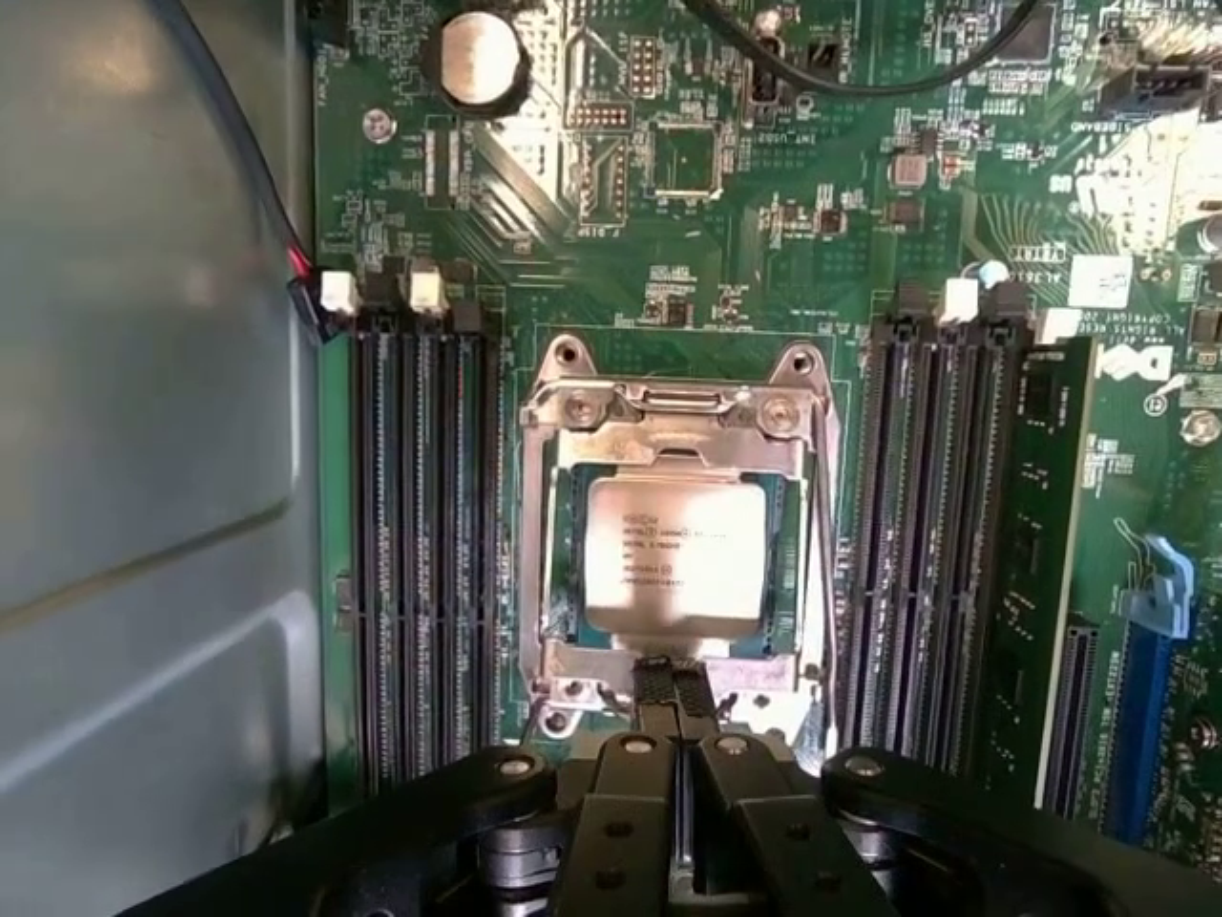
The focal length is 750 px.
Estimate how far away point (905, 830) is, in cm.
9.4
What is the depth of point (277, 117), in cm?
16.7
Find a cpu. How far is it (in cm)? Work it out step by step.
Pixel: (673, 554)
Edge pixels: (582, 554), (764, 565)
Apparent span = sqrt((764 - 582)^2 + (565 - 554)^2) = 182 px
Actual span: about 4.3 cm
Distance from the camera = focal length * actual span / apparent span = 750 * 4.3 / 182 = 17.7 cm
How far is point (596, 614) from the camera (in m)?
0.182
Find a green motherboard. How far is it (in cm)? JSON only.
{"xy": [802, 251], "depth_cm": 17.5}
